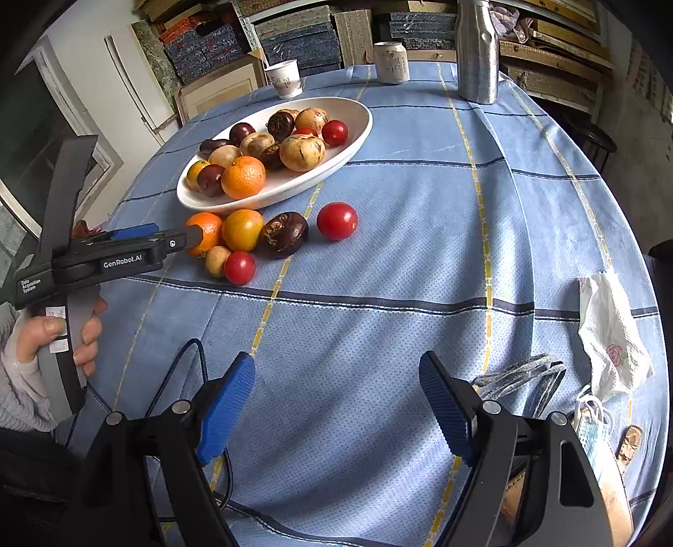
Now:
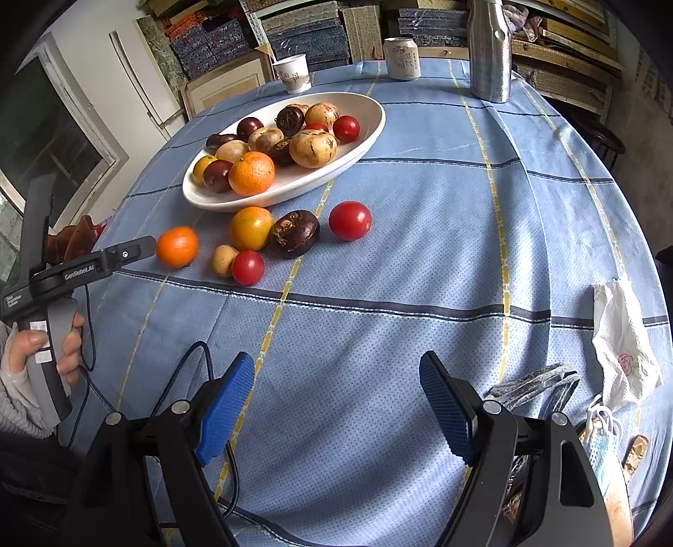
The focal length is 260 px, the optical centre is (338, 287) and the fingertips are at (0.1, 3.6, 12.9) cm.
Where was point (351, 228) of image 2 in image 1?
[338, 228]
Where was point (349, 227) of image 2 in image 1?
[336, 227]
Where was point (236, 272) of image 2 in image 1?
[229, 272]
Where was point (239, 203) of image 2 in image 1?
[231, 206]
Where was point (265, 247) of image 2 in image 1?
[256, 247]
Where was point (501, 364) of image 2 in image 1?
[485, 355]
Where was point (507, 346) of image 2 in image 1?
[490, 337]
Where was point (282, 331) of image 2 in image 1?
[273, 328]
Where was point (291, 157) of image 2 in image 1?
[281, 161]
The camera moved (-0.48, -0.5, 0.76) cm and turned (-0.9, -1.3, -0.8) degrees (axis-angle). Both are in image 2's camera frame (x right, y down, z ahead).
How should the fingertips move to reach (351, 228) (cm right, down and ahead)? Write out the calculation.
Match in image 1: (338, 228)
Lens distortion: small
Without the rotation = (338, 228) rotated by (0.9, 1.3, 0.8) degrees = (345, 224)
Disparity in x = 345 - 351 = -6 px, too small to triangulate
Depth ≈ 18.4 cm
Right of the camera = (x - centre x) * depth / focal length = (351 - 338) * 18.4 / 260 = 0.9 cm
Down from the camera = (y - centre y) * depth / focal length = (228 - 287) * 18.4 / 260 = -4.2 cm
Offset = (right, down, depth) - fingertips = (0.9, -4.2, 18.4) - (0.1, 3.6, 12.9) = (0.8, -7.8, 5.5) cm
Between the fingers? no
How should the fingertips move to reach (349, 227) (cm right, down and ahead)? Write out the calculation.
Match in image 1: (336, 227)
Lens distortion: small
Without the rotation = (336, 227) rotated by (0.9, 1.3, 0.8) degrees = (343, 223)
Disparity in x = 343 - 349 = -6 px, too small to triangulate
Depth ≈ 18.4 cm
Right of the camera = (x - centre x) * depth / focal length = (349 - 338) * 18.4 / 260 = 0.8 cm
Down from the camera = (y - centre y) * depth / focal length = (227 - 287) * 18.4 / 260 = -4.2 cm
Offset = (right, down, depth) - fingertips = (0.8, -4.2, 18.4) - (0.1, 3.6, 12.9) = (0.7, -7.8, 5.5) cm
Between the fingers? no
